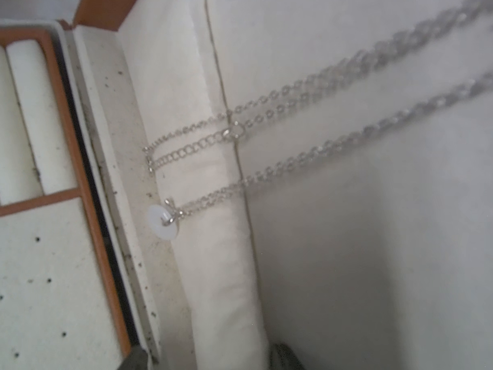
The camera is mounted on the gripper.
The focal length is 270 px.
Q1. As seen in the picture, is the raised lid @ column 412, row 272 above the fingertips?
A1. yes

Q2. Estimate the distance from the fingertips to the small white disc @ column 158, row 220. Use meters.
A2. 0.048

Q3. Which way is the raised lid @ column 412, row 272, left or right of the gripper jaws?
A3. right

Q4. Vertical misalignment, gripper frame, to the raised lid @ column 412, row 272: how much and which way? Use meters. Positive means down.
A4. -0.045

